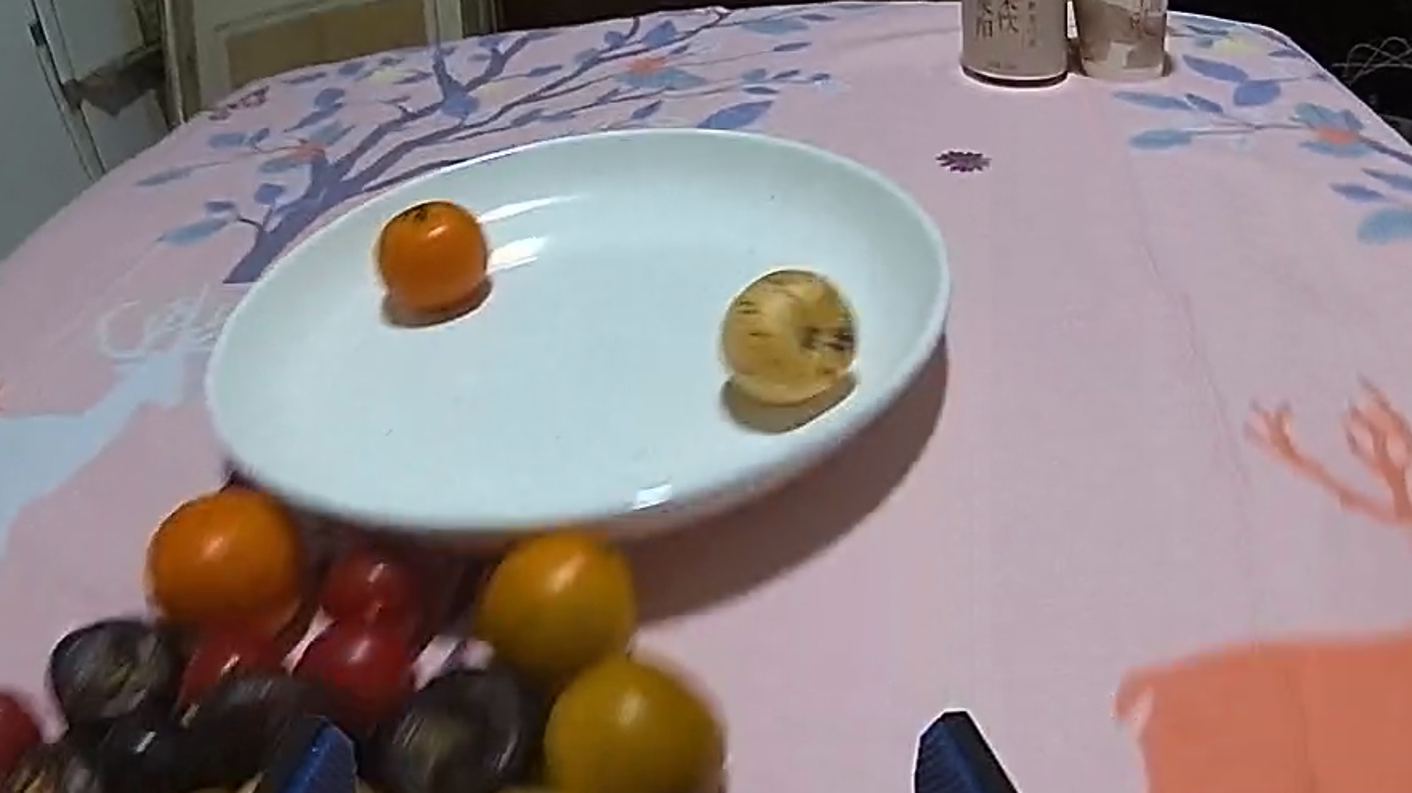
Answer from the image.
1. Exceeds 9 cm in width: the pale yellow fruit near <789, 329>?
No
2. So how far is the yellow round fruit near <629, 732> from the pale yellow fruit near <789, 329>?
14 cm
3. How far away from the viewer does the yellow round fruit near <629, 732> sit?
19 cm
